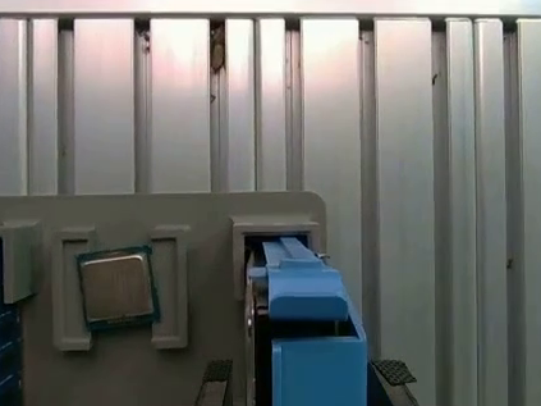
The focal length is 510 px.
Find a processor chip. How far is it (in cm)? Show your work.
Pixel: (114, 287)
Opposite edges: (113, 250), (123, 325)
Span in the image = √((123 - 113)² + (325 - 250)²) = 76 px
Real span ≈ 3.7 cm
Depth = focal length × real span / span in the image = 510 × 3.7 / 76 = 24.8 cm
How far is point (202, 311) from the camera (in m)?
0.258
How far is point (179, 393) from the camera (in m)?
0.258
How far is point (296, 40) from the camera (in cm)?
27.5
